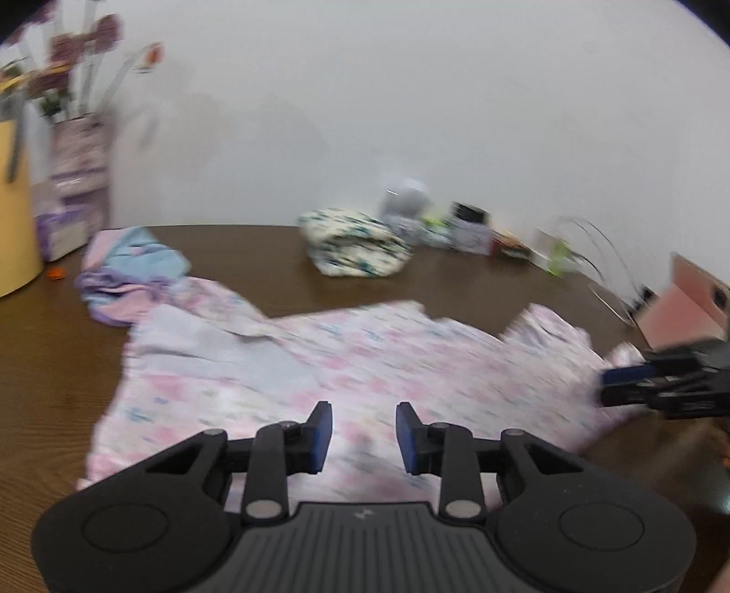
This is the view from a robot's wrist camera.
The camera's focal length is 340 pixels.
The spot at pixel (84,347) appears at a camera distance of 24.1 centimetres.
Seen from the camera, the spot at pixel (275,95) lies further off than the spot at pixel (479,346) by about 18.9 centimetres.
Between the spot at pixel (601,357) and the spot at pixel (275,95), the distance is 72.0 centimetres.
As the crow flies, the spot at pixel (386,399) to the spot at pixel (84,347) is 28.5 centimetres.
Measured in 3D, the distance from the spot at pixel (432,167) to the spot at pixel (450,315) is 43.1 centimetres.
